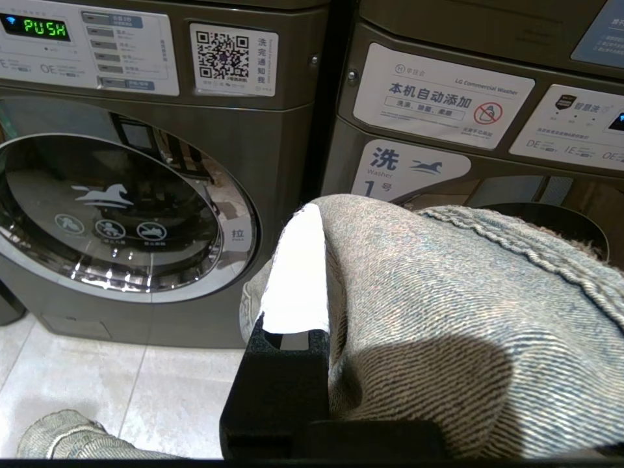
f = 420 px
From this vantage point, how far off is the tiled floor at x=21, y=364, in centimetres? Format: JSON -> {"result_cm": 114.7}
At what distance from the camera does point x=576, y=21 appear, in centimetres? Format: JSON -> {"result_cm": 42.5}
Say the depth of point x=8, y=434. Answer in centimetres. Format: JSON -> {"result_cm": 104.9}
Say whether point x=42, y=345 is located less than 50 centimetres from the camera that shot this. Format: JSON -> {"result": false}
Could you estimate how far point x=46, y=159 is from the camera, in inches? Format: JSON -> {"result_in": 26.0}
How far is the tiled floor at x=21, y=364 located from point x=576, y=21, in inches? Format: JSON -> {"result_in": 55.1}
